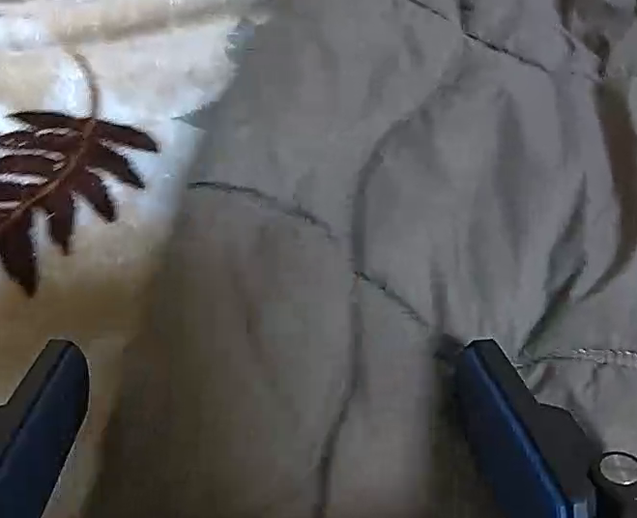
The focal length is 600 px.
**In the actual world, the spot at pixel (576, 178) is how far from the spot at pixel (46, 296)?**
Around 16.2 cm.

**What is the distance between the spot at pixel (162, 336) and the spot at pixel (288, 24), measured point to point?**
Around 10.1 cm.

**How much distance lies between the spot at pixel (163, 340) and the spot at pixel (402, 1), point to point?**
Around 12.6 cm.

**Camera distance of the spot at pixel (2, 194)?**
Around 19.1 cm.

